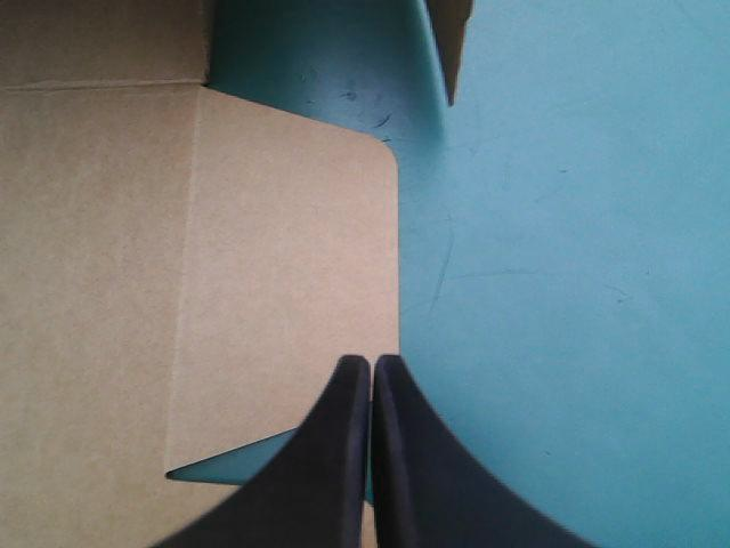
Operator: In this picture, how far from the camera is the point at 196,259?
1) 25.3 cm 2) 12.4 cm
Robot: 1
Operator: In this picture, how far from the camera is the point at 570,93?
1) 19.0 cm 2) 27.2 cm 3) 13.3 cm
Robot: 2
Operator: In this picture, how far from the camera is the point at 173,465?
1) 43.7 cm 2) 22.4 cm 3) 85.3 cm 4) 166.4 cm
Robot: 2
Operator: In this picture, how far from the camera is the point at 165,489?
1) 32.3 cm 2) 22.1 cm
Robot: 2
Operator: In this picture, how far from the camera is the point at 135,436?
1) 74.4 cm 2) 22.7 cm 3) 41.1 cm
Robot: 2
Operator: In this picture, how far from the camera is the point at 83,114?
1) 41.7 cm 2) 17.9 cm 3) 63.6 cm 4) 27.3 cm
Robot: 4
